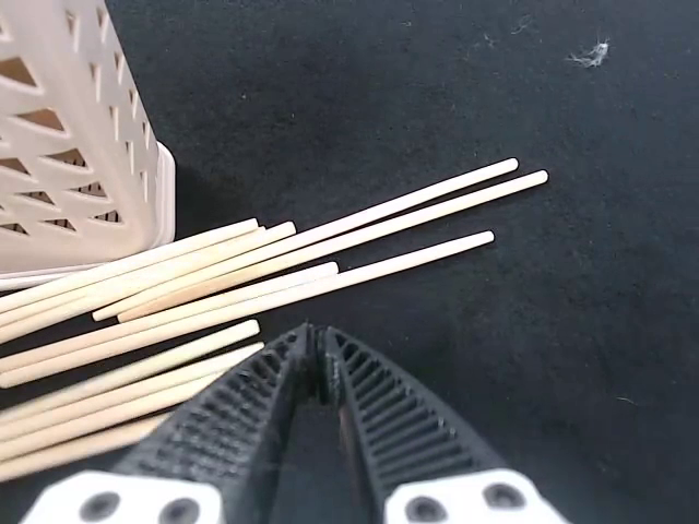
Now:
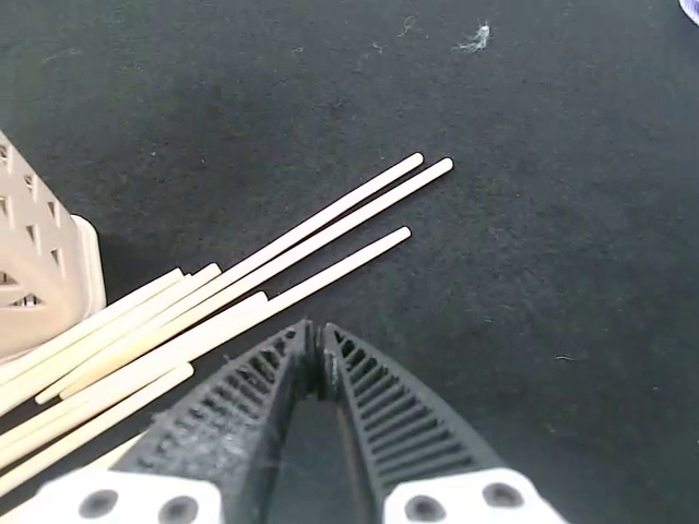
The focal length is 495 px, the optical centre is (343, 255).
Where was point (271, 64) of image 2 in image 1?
[377, 32]
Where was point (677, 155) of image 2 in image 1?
out of view
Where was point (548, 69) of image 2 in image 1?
[661, 104]
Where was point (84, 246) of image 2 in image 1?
[163, 173]
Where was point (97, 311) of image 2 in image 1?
[167, 242]
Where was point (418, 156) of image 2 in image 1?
[514, 162]
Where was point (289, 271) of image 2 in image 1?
[364, 247]
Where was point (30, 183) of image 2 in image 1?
[131, 99]
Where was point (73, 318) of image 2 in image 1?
[144, 243]
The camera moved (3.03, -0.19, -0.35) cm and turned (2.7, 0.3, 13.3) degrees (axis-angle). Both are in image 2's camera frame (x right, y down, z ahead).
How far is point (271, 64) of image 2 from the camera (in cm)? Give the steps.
Same point in image 1: (377, 32)
Lens distortion: small
Without the rotation = (377, 32) rotated by (-2.7, -0.3, -13.3) degrees = (325, 58)
Parallax in x = 325 - 271 = 54 px
Pixels from centre = 325 - 343 = -18 px
Depth = (focal length · move right - pixels from centre · move ahead) / parallax = (495 · 3.03 - (-18) · (-0.35)) / 54 = (1499.85 - 6.3) / 54 = 1493.55 / 54 = 27.7 cm
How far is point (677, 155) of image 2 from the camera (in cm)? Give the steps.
Same point in image 1: out of view, so can't triangulate
Estimated depth ≈ 21.2 cm
